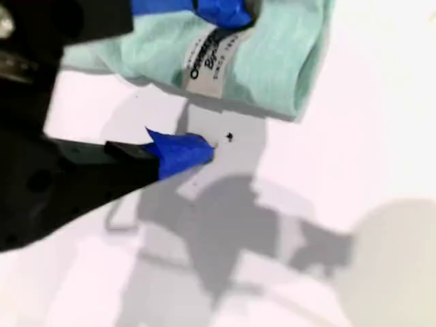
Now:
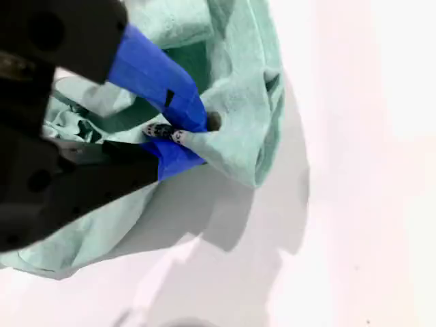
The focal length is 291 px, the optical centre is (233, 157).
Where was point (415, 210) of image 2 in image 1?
out of view
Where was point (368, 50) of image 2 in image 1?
out of view
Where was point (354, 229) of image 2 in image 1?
out of view
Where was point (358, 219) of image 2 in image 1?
out of view
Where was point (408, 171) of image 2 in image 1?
out of view
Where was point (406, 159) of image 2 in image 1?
out of view
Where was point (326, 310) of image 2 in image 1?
out of view
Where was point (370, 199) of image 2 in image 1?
out of view
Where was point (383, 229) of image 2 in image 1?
out of view
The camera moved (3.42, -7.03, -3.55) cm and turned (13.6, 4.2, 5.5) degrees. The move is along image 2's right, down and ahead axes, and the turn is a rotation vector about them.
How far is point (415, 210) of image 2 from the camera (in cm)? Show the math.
Same point in image 1: out of view, so can't triangulate
Depth ≈ 10.1 cm
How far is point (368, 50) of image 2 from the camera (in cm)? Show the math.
Same point in image 1: out of view, so can't triangulate
Depth ≈ 12.2 cm
